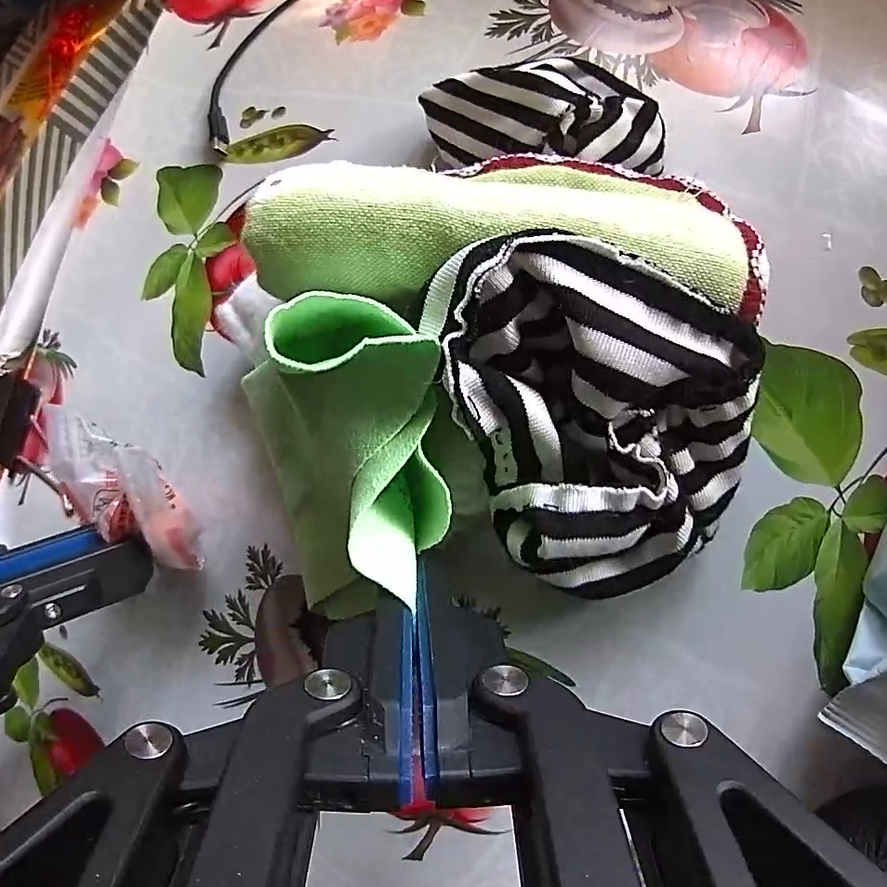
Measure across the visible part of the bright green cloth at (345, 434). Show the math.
Real size ≈ 5.2 cm
Edge pixels: (335, 294), (357, 577)
Apparent size = √((357 - 335)² + (577 - 294)²) = 284 px
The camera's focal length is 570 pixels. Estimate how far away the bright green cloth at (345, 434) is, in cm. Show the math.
Depth = focal length × real size / apparent size = 570 × 5.2 / 284 = 10.4 cm
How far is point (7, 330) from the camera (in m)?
0.29
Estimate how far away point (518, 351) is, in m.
0.10
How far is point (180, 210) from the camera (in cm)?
23.0
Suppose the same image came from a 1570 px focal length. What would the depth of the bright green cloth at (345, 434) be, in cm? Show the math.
Depth = focal length × real size / apparent size = 1570 × 5.2 / 284 = 28.7 cm
